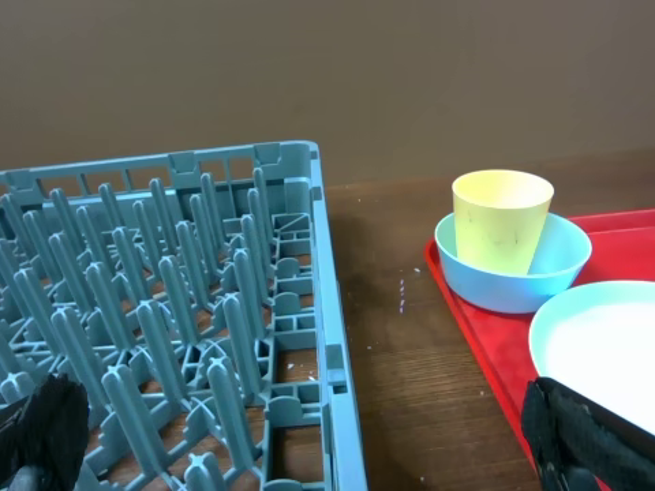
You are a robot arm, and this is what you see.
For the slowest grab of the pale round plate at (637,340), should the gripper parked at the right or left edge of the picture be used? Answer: Left.
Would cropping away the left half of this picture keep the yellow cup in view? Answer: Yes.
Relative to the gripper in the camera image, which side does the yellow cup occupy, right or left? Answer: Right.
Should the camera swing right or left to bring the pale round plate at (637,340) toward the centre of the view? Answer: Right.
